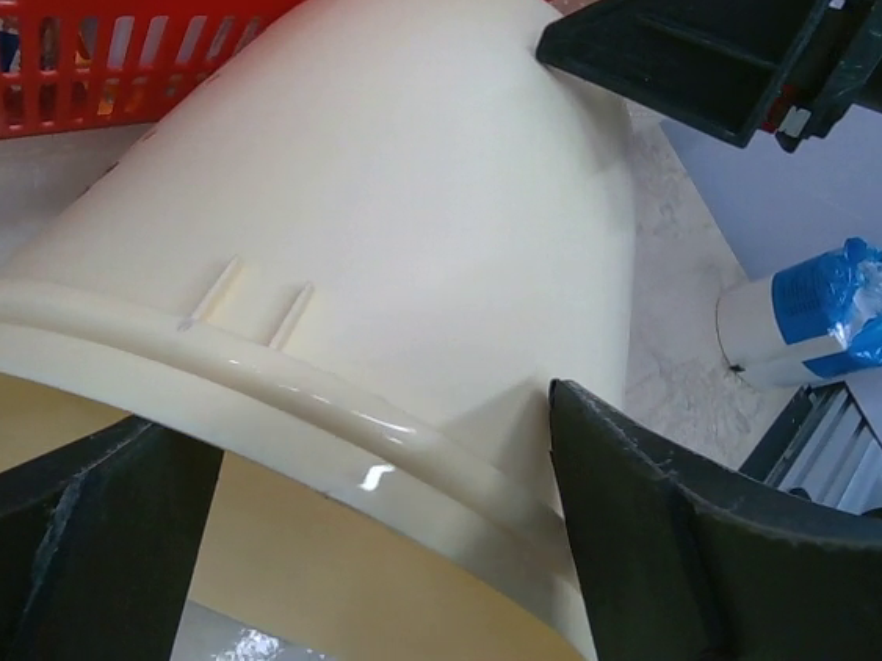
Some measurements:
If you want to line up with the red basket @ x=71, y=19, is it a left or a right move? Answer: Going by the photo, left.
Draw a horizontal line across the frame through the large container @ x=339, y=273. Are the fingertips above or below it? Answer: The fingertips appear below the large container @ x=339, y=273 in the frame.
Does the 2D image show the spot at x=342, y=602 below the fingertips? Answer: Yes.
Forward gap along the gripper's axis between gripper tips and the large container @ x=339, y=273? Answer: About 0.8 cm along the axis.
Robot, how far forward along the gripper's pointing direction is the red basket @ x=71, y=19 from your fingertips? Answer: Roughly 16.5 cm.
